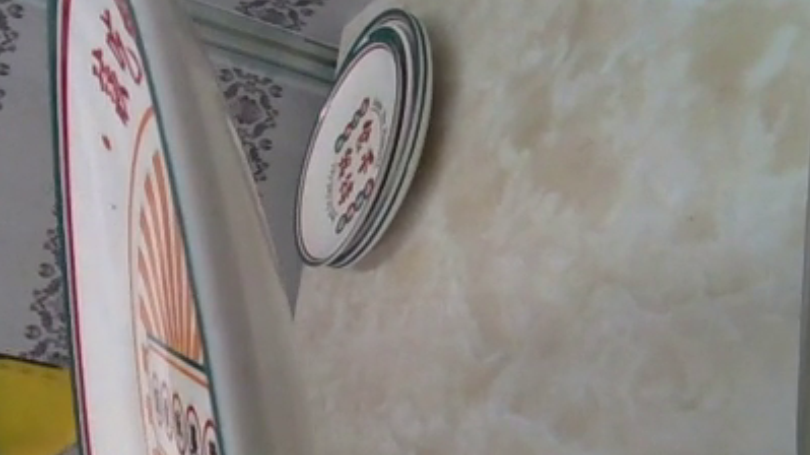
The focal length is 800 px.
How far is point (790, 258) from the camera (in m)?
0.28
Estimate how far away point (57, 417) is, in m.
0.34
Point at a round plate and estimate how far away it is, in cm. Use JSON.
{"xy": [350, 149], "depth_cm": 63.4}
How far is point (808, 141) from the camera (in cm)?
27.9
